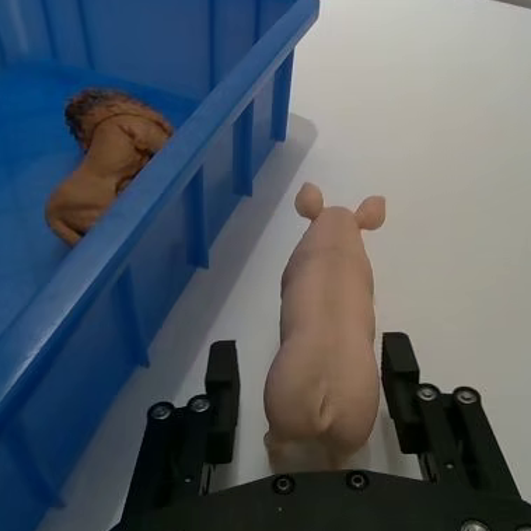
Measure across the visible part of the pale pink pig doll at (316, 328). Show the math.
Real size ≈ 2.9 cm
Edges: (280, 327), (374, 330)
Size in the image = √((374 - 280)² + (330 - 327)²) = 94 px
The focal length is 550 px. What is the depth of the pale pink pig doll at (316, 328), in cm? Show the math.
Distance = focal length · real size / size in the image = 550 · 2.9 / 94 = 17.0 cm
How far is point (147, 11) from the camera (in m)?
0.276
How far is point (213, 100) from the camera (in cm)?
18.2
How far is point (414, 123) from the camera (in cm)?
32.1
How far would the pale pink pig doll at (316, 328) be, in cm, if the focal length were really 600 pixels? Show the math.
Distance = focal length · real size / size in the image = 600 · 2.9 / 94 = 18.5 cm
